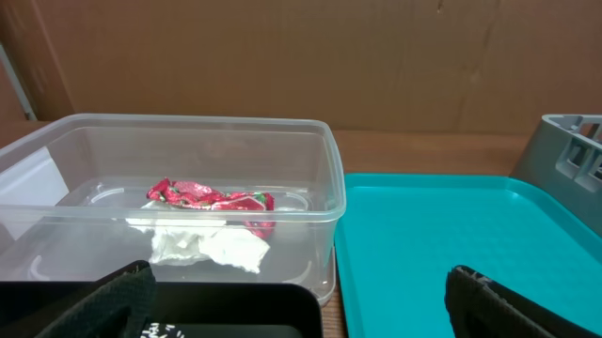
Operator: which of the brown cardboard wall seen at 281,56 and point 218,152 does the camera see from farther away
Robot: brown cardboard wall seen at 281,56
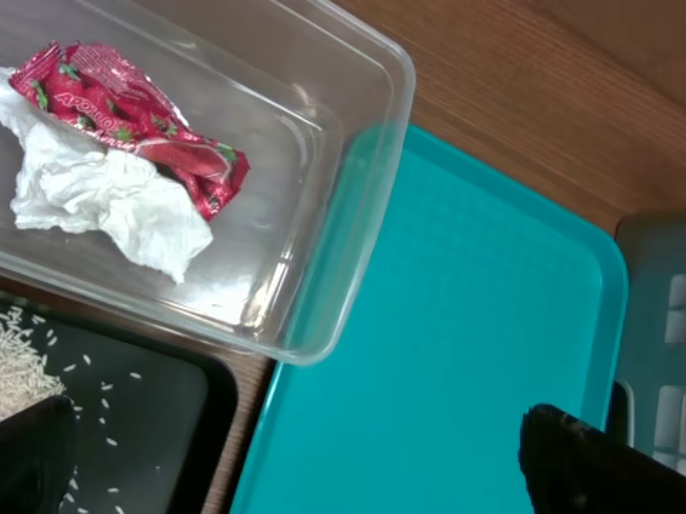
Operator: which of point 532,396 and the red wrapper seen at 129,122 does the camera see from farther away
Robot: point 532,396
